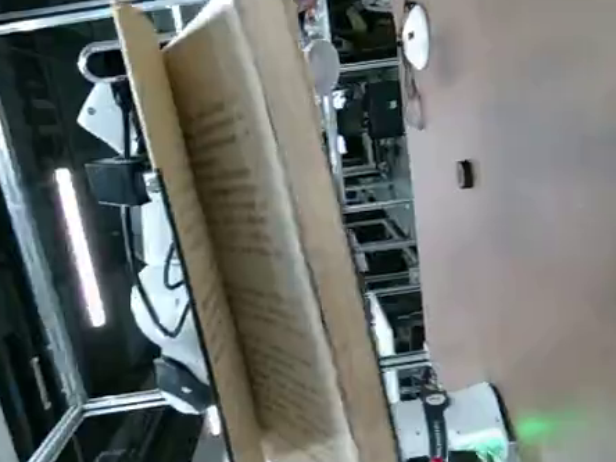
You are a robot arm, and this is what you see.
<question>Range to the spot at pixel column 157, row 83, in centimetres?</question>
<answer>23.5 cm, roughly.</answer>
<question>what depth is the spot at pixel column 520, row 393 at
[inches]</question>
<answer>That's 35.2 in.</answer>
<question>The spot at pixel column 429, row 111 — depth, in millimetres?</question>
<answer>It's about 1295 mm away.</answer>
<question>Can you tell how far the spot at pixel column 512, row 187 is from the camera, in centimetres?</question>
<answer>It's about 83.2 cm away.</answer>
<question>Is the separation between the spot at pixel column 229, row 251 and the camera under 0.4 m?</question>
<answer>yes</answer>
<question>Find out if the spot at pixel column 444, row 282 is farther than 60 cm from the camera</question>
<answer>yes</answer>
